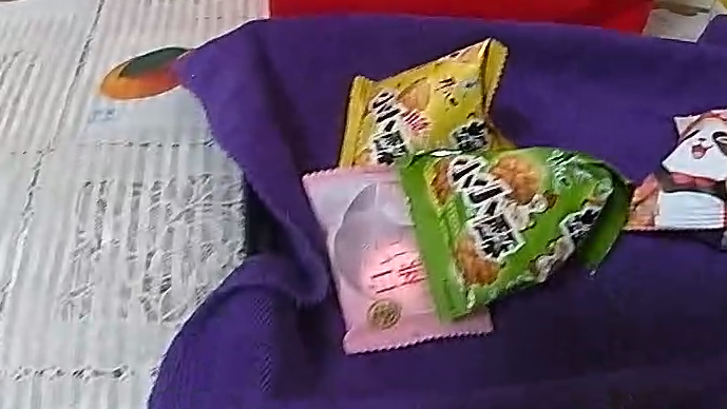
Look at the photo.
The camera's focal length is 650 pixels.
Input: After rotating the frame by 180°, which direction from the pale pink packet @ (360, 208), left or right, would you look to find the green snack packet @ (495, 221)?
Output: left
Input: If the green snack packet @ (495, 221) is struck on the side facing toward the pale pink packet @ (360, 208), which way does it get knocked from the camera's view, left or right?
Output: right
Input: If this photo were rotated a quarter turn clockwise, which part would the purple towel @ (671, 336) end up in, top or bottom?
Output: bottom
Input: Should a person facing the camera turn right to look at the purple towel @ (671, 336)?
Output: no
